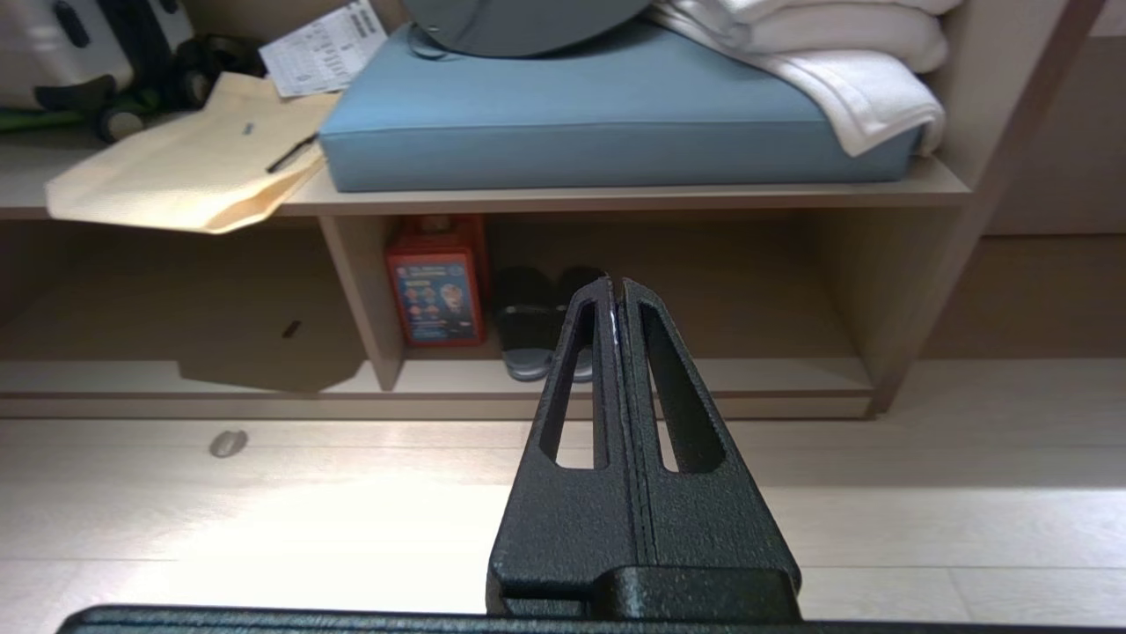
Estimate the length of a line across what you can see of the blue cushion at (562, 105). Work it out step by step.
Physical span ≈ 56.7 cm
Edge pixels: (335, 110), (811, 100)
Span in pixels = sqrt((811 - 335)^2 + (110 - 100)^2) = 476 px
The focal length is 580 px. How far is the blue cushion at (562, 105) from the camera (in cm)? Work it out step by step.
Distance from the camera = focal length * physical span / span in pixels = 580 * 56.7 / 476 = 69.1 cm
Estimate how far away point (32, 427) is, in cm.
99.0
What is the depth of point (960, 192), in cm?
68.2
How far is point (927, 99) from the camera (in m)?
0.649
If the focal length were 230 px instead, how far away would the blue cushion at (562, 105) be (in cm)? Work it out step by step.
Distance from the camera = focal length * physical span / span in pixels = 230 * 56.7 / 476 = 27.4 cm
